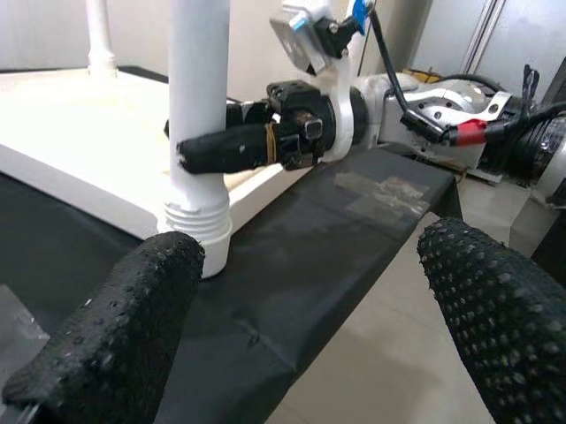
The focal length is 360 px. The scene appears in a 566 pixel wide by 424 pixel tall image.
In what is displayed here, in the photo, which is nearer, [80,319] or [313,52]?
[80,319]

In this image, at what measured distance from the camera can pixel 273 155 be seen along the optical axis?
9.74 inches

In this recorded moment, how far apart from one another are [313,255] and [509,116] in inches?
7.64

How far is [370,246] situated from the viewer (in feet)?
1.238

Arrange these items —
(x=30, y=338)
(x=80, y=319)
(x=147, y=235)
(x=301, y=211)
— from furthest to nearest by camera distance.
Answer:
(x=301, y=211)
(x=147, y=235)
(x=30, y=338)
(x=80, y=319)

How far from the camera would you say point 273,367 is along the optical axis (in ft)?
0.749

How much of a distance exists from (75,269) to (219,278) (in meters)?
0.106

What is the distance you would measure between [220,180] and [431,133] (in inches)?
6.21

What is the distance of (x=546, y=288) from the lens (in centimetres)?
6.6

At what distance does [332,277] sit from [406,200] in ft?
0.761

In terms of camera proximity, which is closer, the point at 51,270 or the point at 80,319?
the point at 80,319

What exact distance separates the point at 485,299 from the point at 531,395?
0.061 feet

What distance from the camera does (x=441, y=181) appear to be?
58.5 cm

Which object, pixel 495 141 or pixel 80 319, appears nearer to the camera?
pixel 80 319

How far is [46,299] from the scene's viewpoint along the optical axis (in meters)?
0.241

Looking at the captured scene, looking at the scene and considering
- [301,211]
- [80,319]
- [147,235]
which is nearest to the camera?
[80,319]

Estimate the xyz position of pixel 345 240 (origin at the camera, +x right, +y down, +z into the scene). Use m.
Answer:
(0.062, 0.031, 0.377)

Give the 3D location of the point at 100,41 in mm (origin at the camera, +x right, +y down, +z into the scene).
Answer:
(-309, -285, 597)

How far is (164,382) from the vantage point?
7.1 cm

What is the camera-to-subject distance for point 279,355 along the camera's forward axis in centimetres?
23.7

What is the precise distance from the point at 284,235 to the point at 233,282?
0.300 ft

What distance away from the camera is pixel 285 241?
0.354 metres

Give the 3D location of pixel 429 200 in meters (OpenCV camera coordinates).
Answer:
(0.206, -0.016, 0.515)
